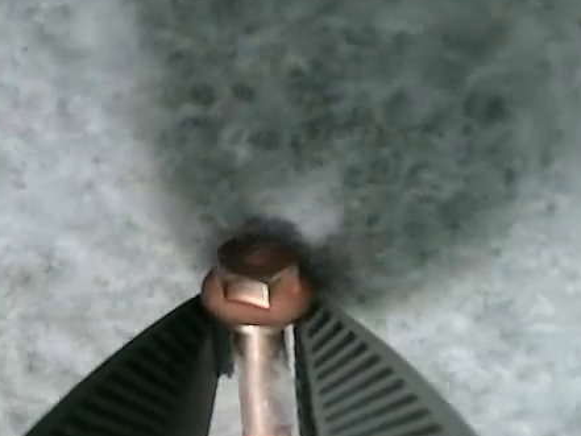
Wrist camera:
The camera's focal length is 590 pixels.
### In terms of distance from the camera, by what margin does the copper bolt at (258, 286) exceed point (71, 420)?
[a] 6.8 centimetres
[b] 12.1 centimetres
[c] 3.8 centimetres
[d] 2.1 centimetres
d

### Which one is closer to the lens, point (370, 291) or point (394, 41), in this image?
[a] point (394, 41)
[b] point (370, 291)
a

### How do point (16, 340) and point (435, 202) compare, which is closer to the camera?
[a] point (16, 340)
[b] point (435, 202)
b

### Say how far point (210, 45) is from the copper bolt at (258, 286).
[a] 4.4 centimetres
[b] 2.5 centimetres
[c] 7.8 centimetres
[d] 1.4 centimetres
a

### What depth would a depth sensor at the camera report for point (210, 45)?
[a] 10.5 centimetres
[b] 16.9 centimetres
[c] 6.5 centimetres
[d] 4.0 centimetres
a

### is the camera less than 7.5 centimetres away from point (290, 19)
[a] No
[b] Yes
a

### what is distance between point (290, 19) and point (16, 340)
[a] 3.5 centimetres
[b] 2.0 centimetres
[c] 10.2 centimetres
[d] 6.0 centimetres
c

